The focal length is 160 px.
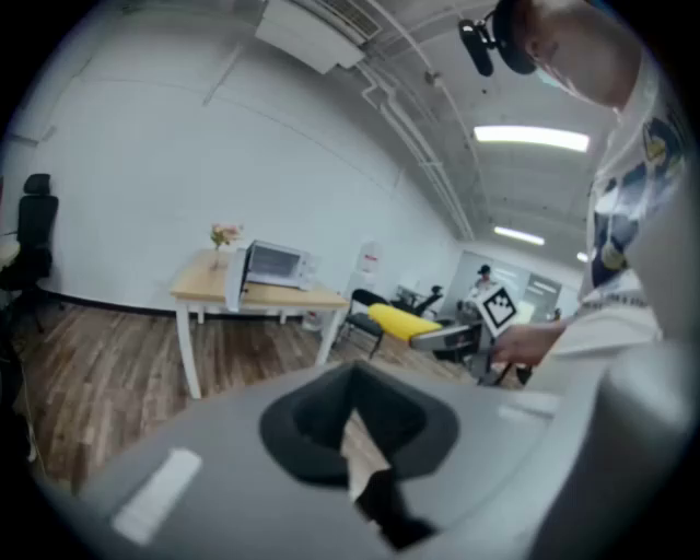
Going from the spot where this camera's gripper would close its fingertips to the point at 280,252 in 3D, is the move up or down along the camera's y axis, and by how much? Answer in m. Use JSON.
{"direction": "up", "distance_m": 0.225}

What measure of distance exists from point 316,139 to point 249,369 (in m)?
2.379

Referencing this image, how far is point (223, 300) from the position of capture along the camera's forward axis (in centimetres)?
61.0

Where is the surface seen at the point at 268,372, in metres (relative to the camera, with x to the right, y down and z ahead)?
(-0.661, 0.744, 1.137)

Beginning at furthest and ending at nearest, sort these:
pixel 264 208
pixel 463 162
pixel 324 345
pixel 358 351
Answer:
pixel 463 162 → pixel 358 351 → pixel 264 208 → pixel 324 345

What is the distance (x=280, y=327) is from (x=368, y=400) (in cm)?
196.0

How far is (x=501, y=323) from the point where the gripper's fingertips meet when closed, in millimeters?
239

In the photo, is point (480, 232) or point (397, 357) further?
point (480, 232)

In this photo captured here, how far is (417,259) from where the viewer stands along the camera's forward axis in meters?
3.656

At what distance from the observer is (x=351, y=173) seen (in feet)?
6.419

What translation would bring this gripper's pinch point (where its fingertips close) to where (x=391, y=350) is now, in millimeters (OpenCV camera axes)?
(544, 935, 2043)

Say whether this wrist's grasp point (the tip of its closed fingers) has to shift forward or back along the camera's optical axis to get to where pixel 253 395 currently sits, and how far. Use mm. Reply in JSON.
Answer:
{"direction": "back", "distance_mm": 53}

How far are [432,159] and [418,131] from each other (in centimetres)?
56.1

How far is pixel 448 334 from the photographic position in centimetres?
24.2

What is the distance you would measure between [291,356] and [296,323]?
627 millimetres

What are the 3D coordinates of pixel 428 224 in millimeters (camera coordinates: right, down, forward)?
(1829, -1306, 3608)

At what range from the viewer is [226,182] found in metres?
1.127

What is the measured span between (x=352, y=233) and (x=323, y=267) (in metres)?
0.642

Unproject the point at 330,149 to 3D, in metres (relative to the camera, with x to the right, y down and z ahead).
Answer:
(-0.243, -1.564, 1.667)

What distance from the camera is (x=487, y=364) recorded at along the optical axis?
218mm

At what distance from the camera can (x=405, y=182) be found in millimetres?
2693

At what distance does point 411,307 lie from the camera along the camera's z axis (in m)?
2.859

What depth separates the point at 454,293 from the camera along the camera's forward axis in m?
5.061

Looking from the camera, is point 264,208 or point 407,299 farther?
point 407,299

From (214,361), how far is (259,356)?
1.247 feet

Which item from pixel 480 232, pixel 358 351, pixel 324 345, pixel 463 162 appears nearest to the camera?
pixel 324 345
